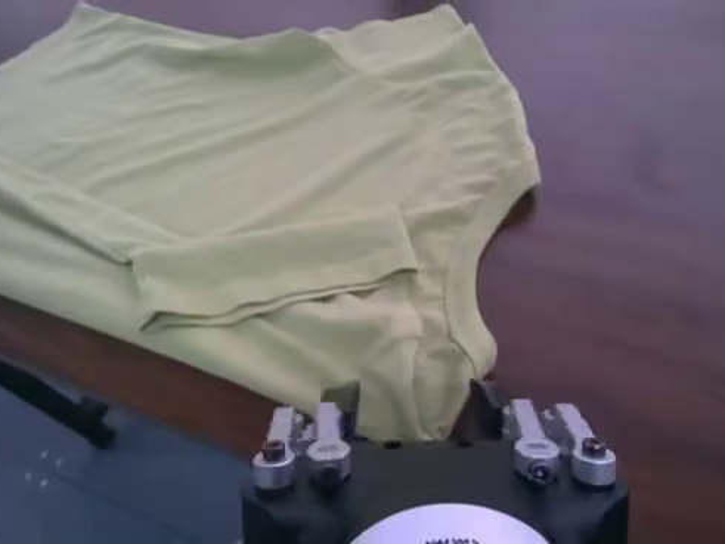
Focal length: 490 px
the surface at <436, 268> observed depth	13 inches
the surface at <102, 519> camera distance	44 inches
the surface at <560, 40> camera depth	21 inches
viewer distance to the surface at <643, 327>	12 inches
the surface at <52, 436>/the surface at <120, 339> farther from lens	the surface at <52, 436>
